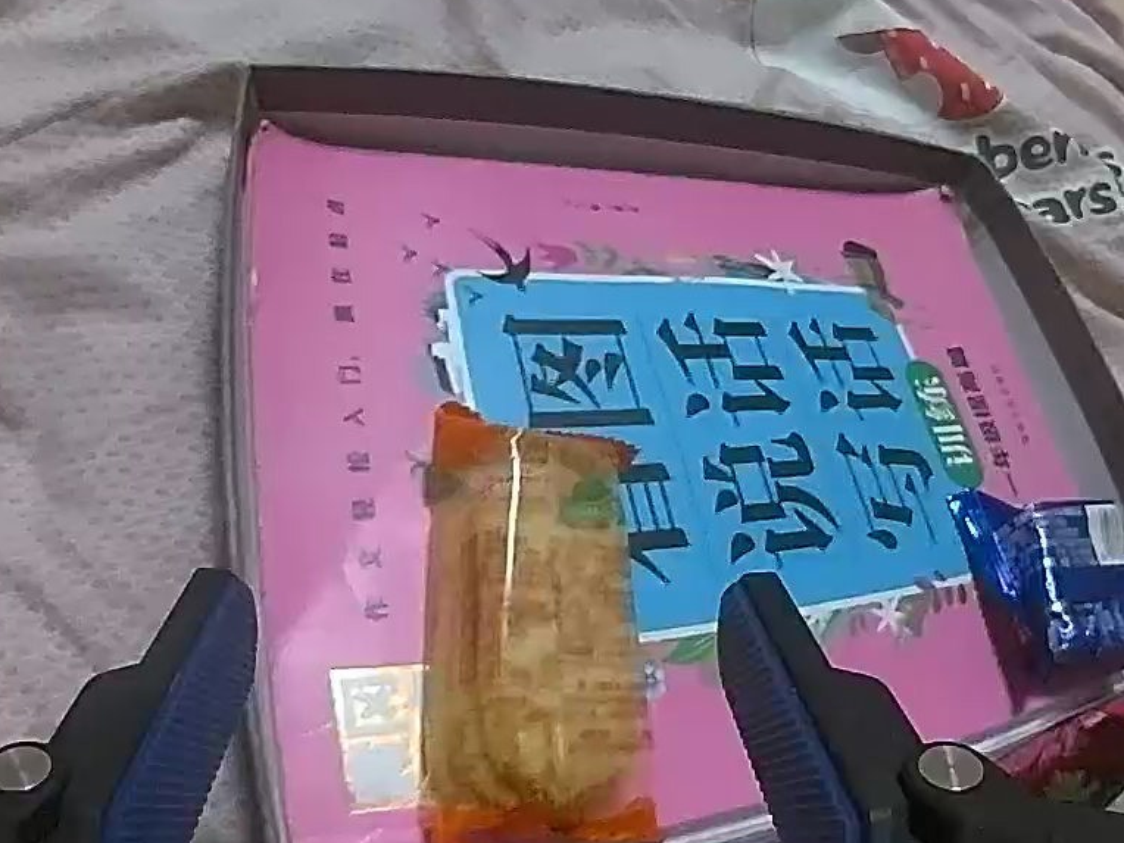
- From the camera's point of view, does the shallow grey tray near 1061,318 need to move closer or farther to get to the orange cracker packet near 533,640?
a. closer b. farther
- a. closer
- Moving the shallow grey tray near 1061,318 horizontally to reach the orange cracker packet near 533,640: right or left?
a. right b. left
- b. left
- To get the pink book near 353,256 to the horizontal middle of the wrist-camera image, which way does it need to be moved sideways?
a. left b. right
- b. right
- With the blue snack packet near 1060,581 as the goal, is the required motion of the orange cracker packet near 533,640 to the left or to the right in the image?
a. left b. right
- b. right
